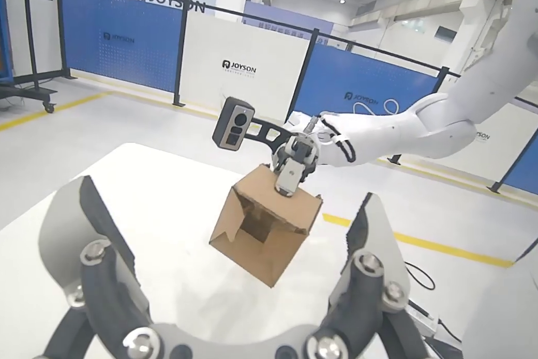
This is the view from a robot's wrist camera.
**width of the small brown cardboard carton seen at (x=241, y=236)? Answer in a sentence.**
The span of the small brown cardboard carton seen at (x=241, y=236) from edge to edge is 3.2 in.

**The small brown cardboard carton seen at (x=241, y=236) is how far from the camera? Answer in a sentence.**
The estimated depth of the small brown cardboard carton seen at (x=241, y=236) from the camera is 10.6 in.

